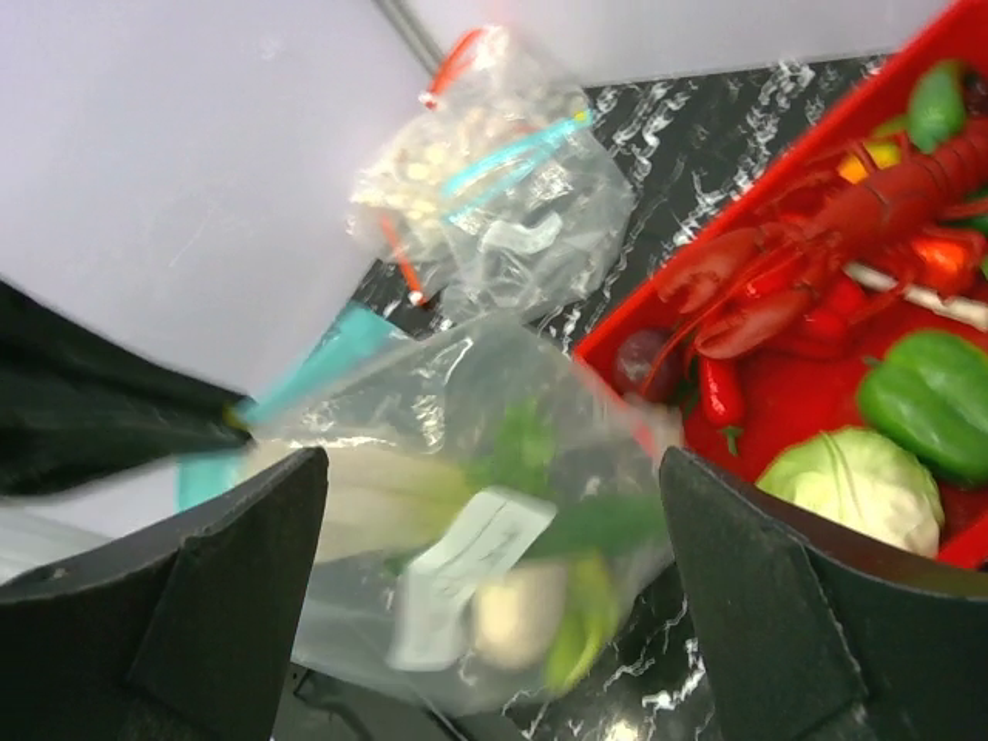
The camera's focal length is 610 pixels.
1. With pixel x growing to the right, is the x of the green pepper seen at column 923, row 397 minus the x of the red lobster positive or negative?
positive
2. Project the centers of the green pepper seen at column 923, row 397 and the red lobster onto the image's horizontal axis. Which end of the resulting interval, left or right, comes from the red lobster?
left
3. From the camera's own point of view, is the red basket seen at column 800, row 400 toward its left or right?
right
